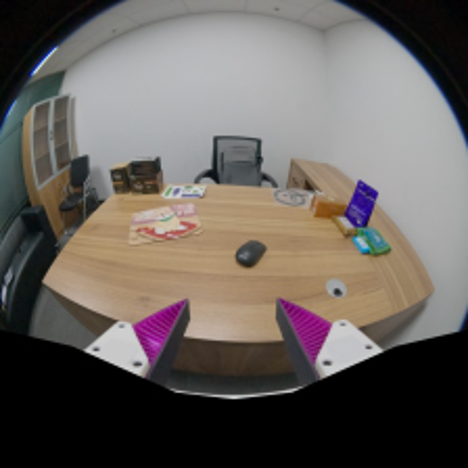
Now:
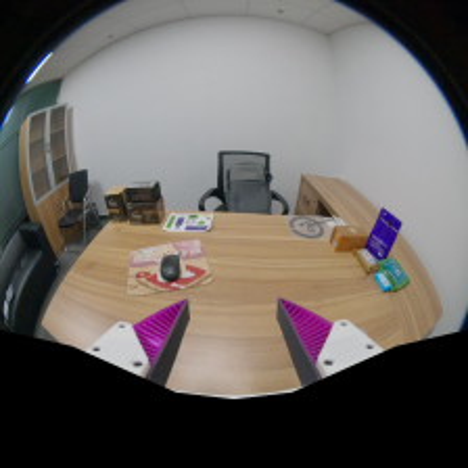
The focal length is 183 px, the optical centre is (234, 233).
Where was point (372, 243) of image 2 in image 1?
[351, 212]
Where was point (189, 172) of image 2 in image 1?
[185, 156]
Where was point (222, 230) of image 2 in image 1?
[213, 197]
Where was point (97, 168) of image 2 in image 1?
[97, 152]
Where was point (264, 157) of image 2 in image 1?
[256, 142]
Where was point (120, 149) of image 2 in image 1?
[120, 135]
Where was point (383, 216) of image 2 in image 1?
[360, 187]
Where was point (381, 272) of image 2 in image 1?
[360, 237]
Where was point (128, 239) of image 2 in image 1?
[130, 205]
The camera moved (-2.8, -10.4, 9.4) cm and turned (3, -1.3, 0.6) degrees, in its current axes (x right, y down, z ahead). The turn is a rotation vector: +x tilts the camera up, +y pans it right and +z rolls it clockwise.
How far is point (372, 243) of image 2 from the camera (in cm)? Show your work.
Same point in image 1: (351, 212)
Lens distortion: too large to triangulate
Depth ≈ 58.3 cm
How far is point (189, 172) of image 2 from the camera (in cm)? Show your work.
Same point in image 1: (185, 156)
Lens distortion: too large to triangulate
Depth ≈ 180.4 cm
